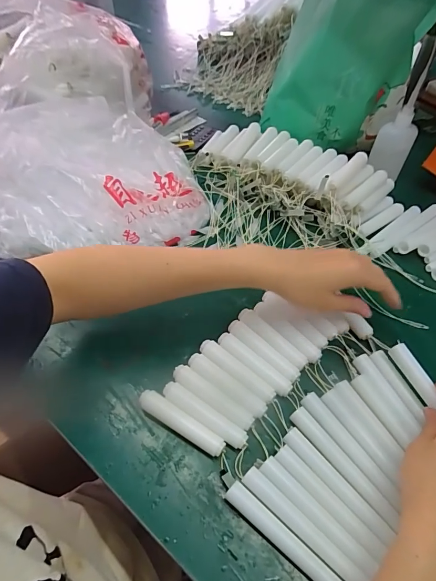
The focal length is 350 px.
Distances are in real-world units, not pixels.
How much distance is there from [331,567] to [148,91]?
2.569ft

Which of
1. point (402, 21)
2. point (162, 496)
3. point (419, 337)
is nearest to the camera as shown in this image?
point (162, 496)

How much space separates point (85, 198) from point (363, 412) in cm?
41.8

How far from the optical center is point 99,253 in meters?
0.326

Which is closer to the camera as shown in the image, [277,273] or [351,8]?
[277,273]

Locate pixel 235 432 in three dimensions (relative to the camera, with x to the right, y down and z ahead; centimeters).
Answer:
(1.5, 13.0, 30.2)

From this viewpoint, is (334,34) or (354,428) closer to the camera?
(354,428)

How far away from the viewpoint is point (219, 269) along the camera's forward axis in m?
0.326

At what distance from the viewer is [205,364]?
35.1 cm

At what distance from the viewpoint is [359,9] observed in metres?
0.487

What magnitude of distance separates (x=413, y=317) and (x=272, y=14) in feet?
2.321

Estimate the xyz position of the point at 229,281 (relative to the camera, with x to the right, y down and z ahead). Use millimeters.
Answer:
(10, -3, 332)

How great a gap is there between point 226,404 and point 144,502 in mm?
109

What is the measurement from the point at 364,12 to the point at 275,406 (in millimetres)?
493

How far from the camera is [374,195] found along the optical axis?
1.706 feet

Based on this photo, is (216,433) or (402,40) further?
(402,40)

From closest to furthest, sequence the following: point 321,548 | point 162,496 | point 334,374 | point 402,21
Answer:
point 321,548 → point 162,496 → point 334,374 → point 402,21

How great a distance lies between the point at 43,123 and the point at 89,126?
0.060m

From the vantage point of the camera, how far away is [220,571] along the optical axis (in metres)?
0.242

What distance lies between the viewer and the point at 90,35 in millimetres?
476

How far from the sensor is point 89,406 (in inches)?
13.27

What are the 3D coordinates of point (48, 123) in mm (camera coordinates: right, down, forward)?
(-230, -218, 509)

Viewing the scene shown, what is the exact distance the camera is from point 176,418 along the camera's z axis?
312 millimetres
